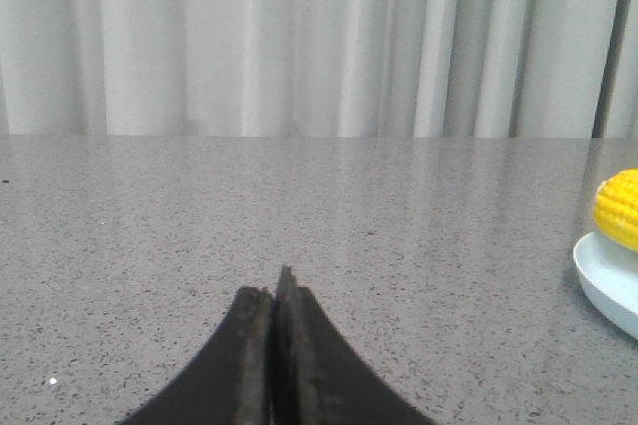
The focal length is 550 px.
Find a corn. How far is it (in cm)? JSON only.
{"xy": [617, 197], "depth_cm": 36.3}
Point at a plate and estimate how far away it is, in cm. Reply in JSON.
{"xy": [606, 265], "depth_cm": 36.4}
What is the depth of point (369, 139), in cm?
73.4
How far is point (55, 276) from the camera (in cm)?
35.5
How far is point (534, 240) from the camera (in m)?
0.416
